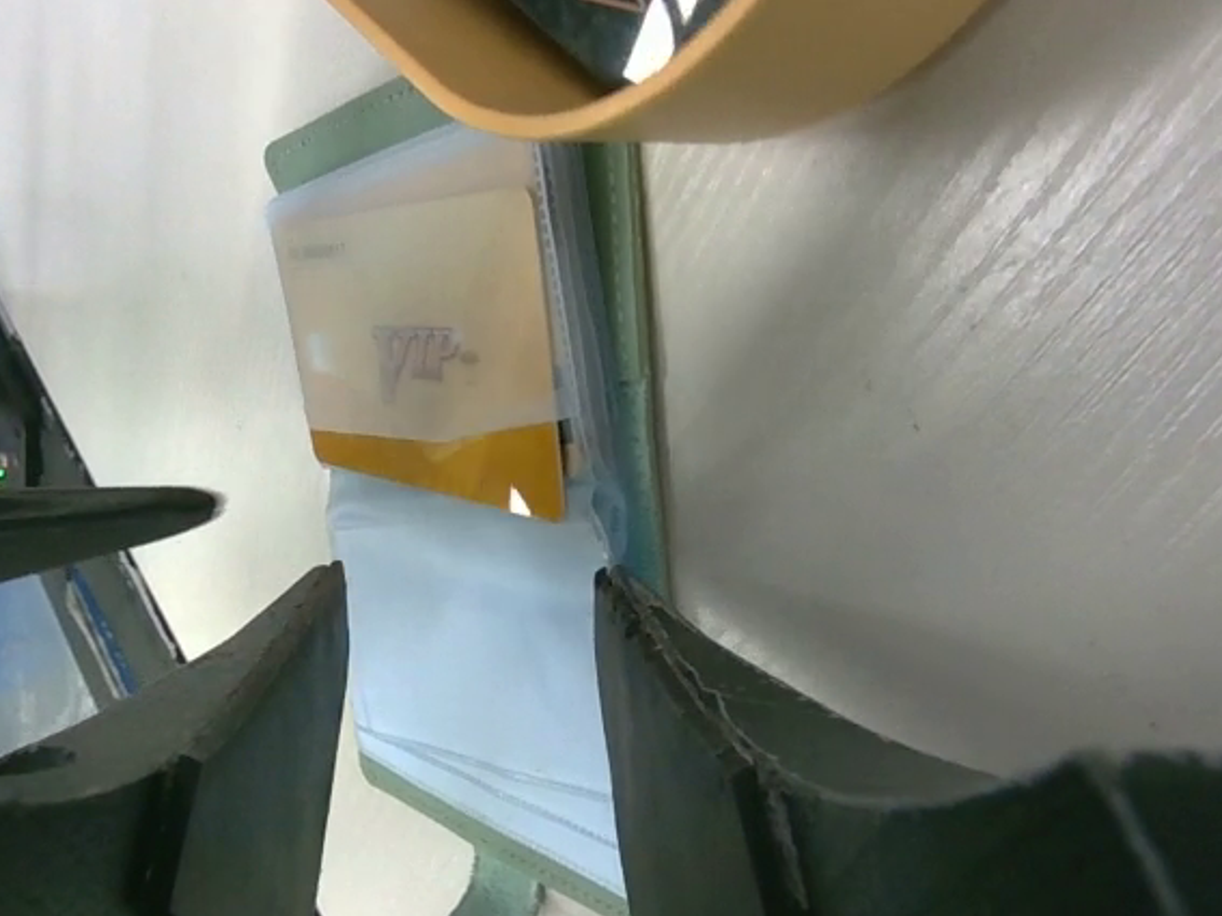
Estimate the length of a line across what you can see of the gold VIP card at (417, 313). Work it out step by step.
Real span: about 5.3 cm
Edges: (401, 206), (444, 492)
Span in pixels = sqrt((444 - 401)^2 + (492 - 206)^2) = 289 px
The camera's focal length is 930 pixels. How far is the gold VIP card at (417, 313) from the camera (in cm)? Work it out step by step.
Depth = focal length * real span / span in pixels = 930 * 5.3 / 289 = 17.1 cm
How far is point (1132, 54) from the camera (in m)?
0.09
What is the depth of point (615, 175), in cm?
14.2
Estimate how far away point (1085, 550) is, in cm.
10.3
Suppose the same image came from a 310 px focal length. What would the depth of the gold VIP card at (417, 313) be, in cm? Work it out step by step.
Depth = focal length * real span / span in pixels = 310 * 5.3 / 289 = 5.7 cm
